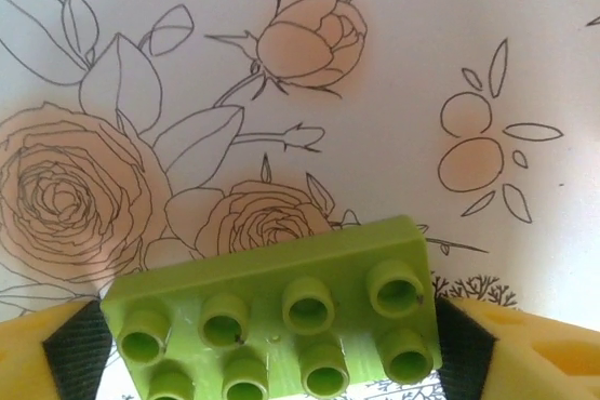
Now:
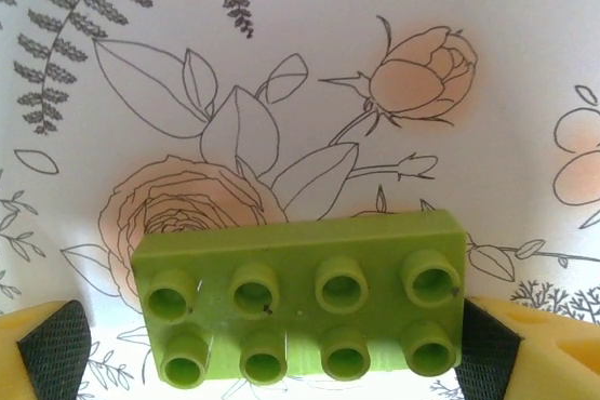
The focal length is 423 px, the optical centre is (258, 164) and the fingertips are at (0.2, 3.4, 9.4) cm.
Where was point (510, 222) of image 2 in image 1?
[395, 204]
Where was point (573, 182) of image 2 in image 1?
[457, 167]
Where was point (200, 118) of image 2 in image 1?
[79, 64]
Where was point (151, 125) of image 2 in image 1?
[27, 68]
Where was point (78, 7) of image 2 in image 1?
out of view
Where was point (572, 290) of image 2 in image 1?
[452, 278]
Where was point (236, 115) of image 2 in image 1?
[117, 65]
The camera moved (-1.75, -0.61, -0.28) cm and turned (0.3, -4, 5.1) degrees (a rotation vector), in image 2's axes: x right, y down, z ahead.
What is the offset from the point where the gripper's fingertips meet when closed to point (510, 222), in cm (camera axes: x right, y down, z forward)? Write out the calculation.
Match in image 1: (395, 204)
Lens distortion: small
Without the rotation = (395, 204) rotated by (-0.3, 4, -5.1) degrees = (432, 193)
Shift in x = 432 − 510 = -78 px
Pixels from centre = 432 − 258 = 174 px
Depth = (focal length × move right − pixels from centre × move ahead) / shift = (423 × (-1.75) − 174 × (-0.28)) / (-78) = (-740.25 − (-48.72)) / (-78) = -691.53 / (-78) = 8.9 cm
Right of the camera = (x − centre x) × depth / focal length = (510 − 258) × 8.9 / 423 = 5.3 cm
Down from the camera = (y − centre y) × depth / focal length = (222 − 164) × 8.9 / 423 = 1.2 cm
Offset = (right, down, depth) − fingertips = (5.3, 1.2, 8.9) − (0.2, 3.4, 9.4) = (5.1, -2.2, -0.5) cm
Between the fingers? no
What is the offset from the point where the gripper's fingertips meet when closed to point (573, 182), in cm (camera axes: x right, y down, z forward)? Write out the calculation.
Match in image 1: (457, 167)
Lens distortion: small
Without the rotation = (457, 167) rotated by (-0.3, 4, -5.1) degrees = (494, 150)
Shift in x = 494 − 573 = -79 px
Pixels from centre = 494 − 258 = 236 px
Depth = (focal length × move right − pixels from centre × move ahead) / shift = (423 × (-1.75) − 236 × (-0.28)) / (-79) = (-740.25 − (-66.08)) / (-79) = -674.17 / (-79) = 8.5 cm
Right of the camera = (x − centre x) × depth / focal length = (573 − 258) × 8.5 / 423 = 6.3 cm
Down from the camera = (y − centre y) × depth / focal length = (182 − 164) × 8.5 / 423 = 0.4 cm
Offset = (right, down, depth) − fingertips = (6.3, 0.4, 8.5) − (0.2, 3.4, 9.4) = (6.1, -3.0, -0.9) cm
Between the fingers? no
